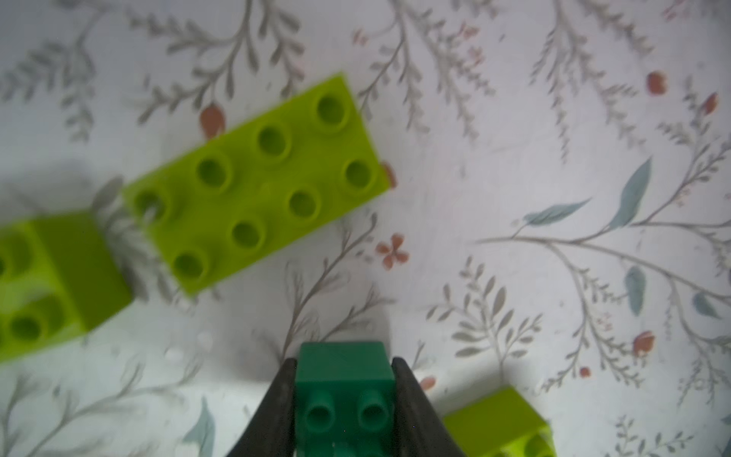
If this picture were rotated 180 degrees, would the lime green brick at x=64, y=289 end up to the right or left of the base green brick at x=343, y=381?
Right

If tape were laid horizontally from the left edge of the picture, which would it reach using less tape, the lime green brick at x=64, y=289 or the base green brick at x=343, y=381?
The lime green brick

